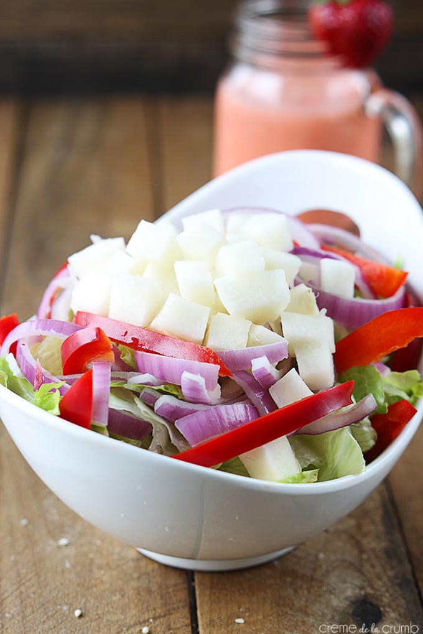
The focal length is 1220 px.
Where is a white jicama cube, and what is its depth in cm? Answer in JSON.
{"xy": [254, 294], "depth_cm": 55.5}
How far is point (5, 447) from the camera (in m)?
0.69
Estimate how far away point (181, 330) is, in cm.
54.7
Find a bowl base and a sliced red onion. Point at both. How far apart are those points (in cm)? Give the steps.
Bowl base: at (214, 562), depth ~ 58.6 cm
Sliced red onion: at (356, 307), depth ~ 60.1 cm
Offset across the image ~ 14.2 cm
Depth offset = 60.1 - 58.6 = 1.5 cm
Total distance = sqrt(offset across the image**2 + depth offset**2) = sqrt(14.2**2 + 1.5**2) = 14.3 cm
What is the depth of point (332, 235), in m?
0.68
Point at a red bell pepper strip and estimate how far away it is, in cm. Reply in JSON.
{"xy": [268, 426], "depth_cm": 52.7}
